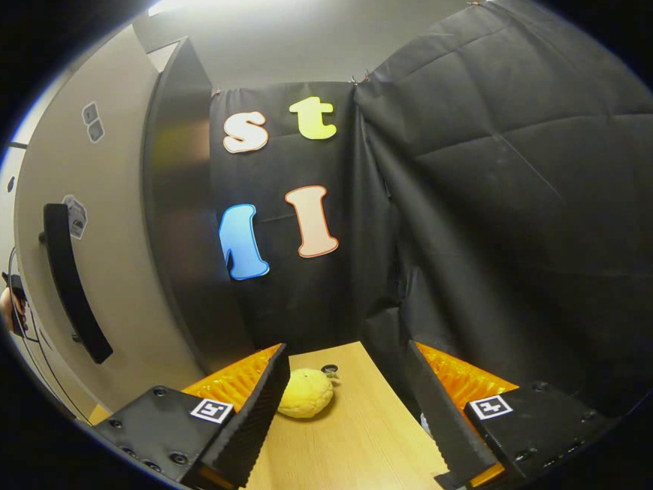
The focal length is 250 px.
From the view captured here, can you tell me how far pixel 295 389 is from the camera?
0.465 meters

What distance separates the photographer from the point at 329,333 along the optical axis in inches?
38.62

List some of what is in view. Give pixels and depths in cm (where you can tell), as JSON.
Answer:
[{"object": "wooden floor", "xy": [345, 446]}, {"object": "yellow fruit", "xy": [307, 393], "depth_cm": 45.9}]

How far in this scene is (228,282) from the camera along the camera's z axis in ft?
1.966

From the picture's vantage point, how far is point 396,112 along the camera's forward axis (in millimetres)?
735

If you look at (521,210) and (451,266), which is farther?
(451,266)

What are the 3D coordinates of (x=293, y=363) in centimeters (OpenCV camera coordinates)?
(-12.7, 47.9, 76.3)

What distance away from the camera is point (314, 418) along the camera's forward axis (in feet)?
1.484

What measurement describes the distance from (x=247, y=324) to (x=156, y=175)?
2.545ft

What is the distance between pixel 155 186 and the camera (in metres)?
0.282

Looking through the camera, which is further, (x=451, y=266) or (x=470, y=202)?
(x=451, y=266)

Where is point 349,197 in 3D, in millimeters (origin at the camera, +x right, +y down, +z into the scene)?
(92, -226, 980)

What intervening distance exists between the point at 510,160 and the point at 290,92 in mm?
972

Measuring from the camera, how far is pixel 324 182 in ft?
3.111

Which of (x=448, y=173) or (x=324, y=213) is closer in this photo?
(x=448, y=173)

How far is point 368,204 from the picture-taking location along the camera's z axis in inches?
38.13

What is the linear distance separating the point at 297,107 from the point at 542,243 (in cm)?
106.4

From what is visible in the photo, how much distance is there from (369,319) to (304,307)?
28.7 cm
